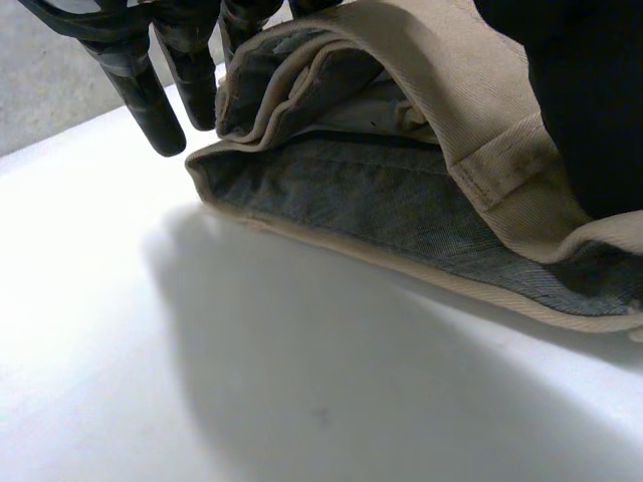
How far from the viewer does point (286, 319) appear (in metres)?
0.214

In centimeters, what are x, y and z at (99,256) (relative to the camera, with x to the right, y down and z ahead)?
(-15.9, 0.9, 28.0)

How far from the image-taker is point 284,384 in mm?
186

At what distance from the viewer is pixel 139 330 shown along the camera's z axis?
8.75 inches

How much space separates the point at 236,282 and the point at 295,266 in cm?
3.7

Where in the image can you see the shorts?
(402, 171)

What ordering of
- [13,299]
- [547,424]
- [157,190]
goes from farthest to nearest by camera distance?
[157,190] → [13,299] → [547,424]

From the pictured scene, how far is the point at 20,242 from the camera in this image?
31.7cm

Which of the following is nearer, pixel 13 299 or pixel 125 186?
pixel 13 299

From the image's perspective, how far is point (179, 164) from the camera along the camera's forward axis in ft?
1.200

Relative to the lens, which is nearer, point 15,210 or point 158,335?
point 158,335

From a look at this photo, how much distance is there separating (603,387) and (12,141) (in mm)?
646

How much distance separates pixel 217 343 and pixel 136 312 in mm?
62

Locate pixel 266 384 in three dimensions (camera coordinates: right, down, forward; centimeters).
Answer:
(-2.7, 6.7, 18.8)

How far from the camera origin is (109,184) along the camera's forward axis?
36.4cm

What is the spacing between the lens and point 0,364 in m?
0.222

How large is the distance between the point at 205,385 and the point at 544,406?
152mm

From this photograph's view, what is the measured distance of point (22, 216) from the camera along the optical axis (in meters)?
0.353
